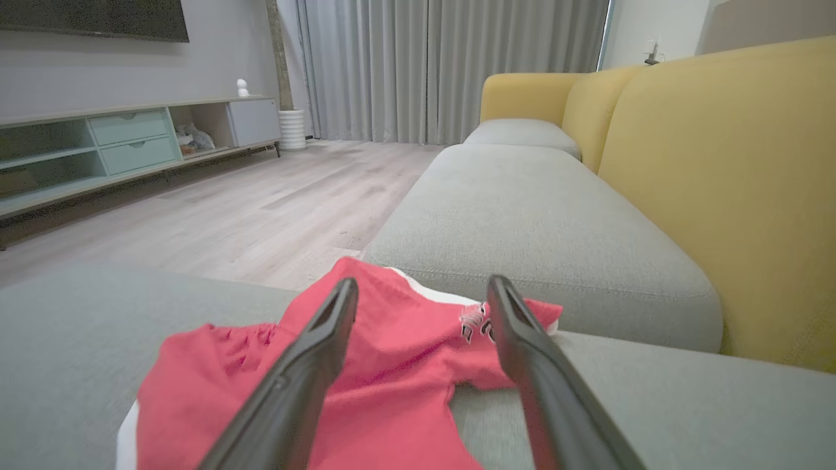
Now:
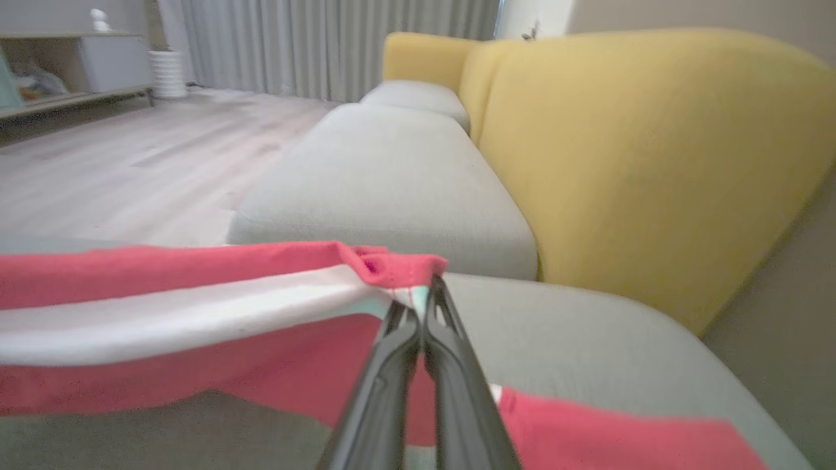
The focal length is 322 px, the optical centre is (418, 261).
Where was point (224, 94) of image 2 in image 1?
[336, 144]
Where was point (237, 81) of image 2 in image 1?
[347, 132]
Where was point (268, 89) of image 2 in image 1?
[373, 138]
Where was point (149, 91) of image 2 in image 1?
[276, 144]
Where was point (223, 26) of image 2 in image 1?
[337, 86]
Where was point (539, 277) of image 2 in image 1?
[728, 344]
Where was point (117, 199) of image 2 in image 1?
[250, 237]
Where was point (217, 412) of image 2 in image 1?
out of view
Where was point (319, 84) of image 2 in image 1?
[418, 130]
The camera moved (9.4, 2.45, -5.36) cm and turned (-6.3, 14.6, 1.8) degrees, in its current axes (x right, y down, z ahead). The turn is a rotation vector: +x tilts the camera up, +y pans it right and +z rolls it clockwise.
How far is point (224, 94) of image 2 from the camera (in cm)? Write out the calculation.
Same point in image 1: (336, 144)
Lens distortion: small
With the camera's turn undone = (336, 144) rotated by (6.3, -14.6, -1.8) degrees = (228, 90)
Shift in x = 228 - 224 = 4 px, too small to triangulate
Depth by eye ≈ 306.9 cm
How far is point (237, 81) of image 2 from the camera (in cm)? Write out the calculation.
Same point in image 1: (347, 132)
Lens distortion: small
With the camera's turn undone = (347, 132) rotated by (6.3, -14.6, -1.8) degrees = (241, 77)
Shift in x = 241 - 237 = 4 px, too small to triangulate
Depth by eye ≈ 326.4 cm
